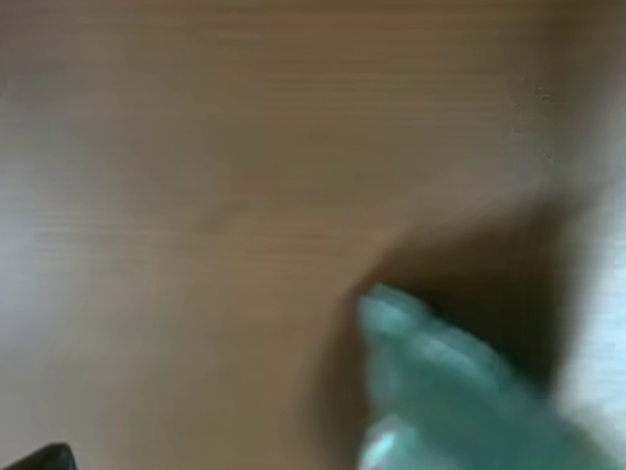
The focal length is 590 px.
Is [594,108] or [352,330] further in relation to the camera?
[352,330]

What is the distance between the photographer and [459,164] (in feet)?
0.396

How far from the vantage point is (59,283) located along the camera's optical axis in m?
0.172

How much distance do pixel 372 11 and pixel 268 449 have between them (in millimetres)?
136

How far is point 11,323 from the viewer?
186 mm

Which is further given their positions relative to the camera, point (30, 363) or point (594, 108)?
point (30, 363)

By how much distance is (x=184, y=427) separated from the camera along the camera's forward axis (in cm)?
19.2

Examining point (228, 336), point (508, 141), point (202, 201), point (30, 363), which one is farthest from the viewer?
point (30, 363)

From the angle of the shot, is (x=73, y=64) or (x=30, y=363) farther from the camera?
(x=30, y=363)

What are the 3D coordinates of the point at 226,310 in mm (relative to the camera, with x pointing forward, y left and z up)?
(160, 23, -20)

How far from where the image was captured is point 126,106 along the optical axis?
0.136 meters

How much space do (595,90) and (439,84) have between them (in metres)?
0.029

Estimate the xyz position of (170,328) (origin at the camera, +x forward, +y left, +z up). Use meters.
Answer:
(0.170, 0.039, -0.026)

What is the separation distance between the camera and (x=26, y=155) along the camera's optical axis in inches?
5.92

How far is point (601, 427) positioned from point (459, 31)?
108mm

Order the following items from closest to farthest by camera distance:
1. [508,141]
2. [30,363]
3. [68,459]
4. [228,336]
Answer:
[68,459] < [508,141] < [228,336] < [30,363]

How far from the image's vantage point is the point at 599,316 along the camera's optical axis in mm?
130

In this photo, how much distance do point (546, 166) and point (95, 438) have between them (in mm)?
175

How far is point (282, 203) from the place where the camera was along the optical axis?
13.8cm

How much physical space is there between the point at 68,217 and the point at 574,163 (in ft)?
0.402

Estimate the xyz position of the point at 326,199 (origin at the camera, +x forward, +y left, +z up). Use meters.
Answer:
(0.134, -0.003, 0.008)

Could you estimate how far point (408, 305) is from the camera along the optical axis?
0.467 feet

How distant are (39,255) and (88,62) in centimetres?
6.1
